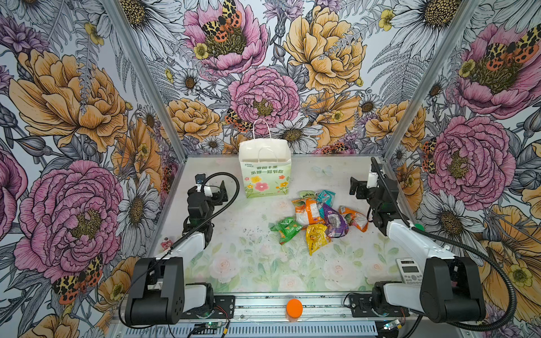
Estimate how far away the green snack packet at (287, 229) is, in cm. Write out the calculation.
Endpoints: (281, 220), (293, 238)
Actual span ≈ 9.1 cm
Span in pixels = √((293 − 281)² + (238 − 220)²) = 22 px
Focal length ≈ 210 px
Depth = focal length × actual span ÷ span in pixels = 210 × 9.1 ÷ 22 = 86.9 cm
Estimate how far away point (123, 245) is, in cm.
79.4
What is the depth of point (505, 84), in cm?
63.2
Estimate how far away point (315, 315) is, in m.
0.748
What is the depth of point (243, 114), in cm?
107.3
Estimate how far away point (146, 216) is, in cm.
93.4
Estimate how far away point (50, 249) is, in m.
0.538
